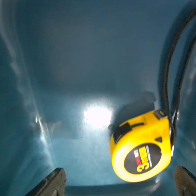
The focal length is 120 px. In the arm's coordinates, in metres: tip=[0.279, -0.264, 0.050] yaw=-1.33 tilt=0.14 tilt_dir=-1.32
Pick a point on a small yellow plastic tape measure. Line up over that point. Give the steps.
Small yellow plastic tape measure: pixel (141, 150)
Spot straight below the gripper: (113, 164)
Error right in the picture ≈ 0.023 m
Error up in the picture ≈ 0.012 m
Picture right, in the arm's axes = (cos(yaw), sin(yaw)) = (cos(-1.33), sin(-1.33)) = (0.238, -0.971)
Picture up, in the arm's axes = (-sin(yaw), cos(yaw)) = (0.971, 0.238)
Move = error right × picture right + error up × picture up = 0.023 × (0.238, -0.971) + 0.012 × (0.971, 0.238) = (0.017, -0.019) m
New position = tip + move = (0.279, -0.264) + (0.017, -0.019) = (0.296, -0.283) m
Distance to move = √(0.017² + (-0.019)²) = 0.025 m
Already lined up (within 0.02 m)? 0.025 ≥ 0.02, so no
